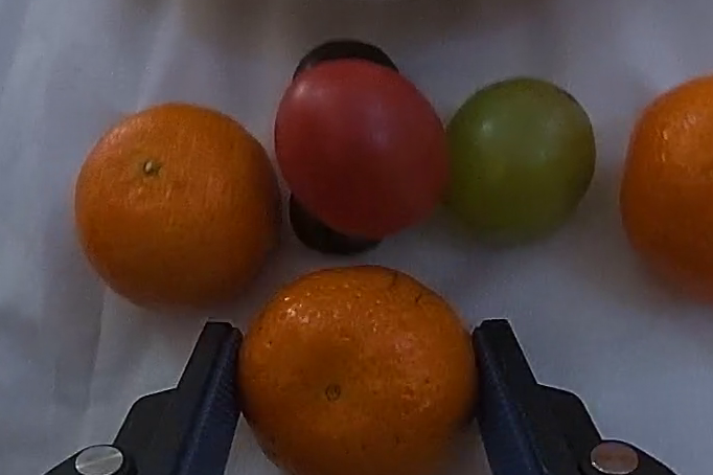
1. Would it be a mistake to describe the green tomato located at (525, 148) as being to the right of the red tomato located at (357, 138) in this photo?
no
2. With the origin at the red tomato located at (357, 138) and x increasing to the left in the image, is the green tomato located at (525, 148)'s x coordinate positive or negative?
negative
